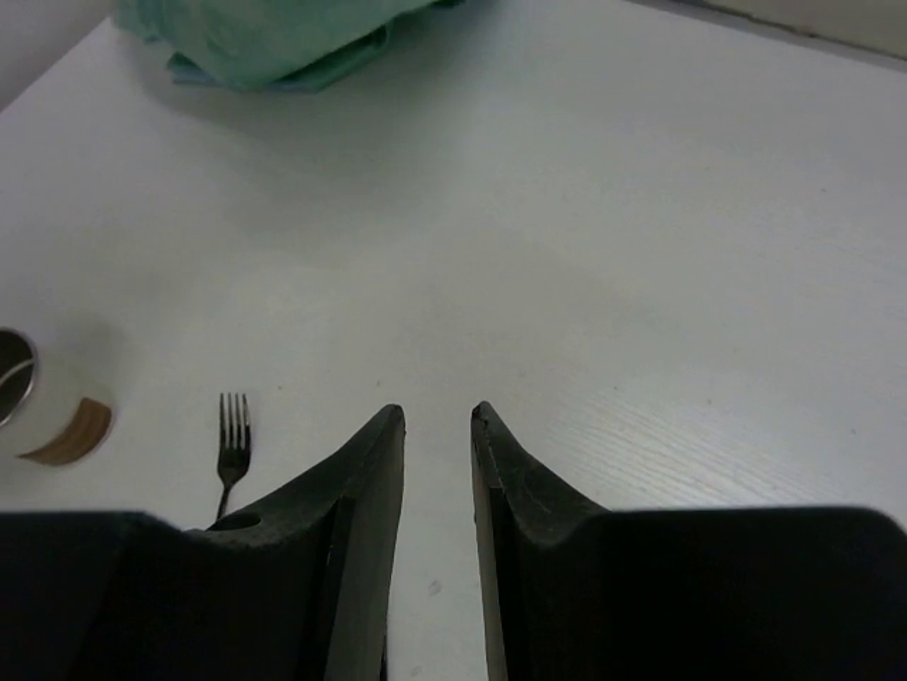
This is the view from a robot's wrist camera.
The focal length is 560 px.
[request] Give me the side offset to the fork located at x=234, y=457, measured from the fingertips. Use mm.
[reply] 146 millimeters to the left
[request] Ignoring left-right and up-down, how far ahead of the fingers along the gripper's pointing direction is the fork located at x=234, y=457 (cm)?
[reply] 10.6 centimeters
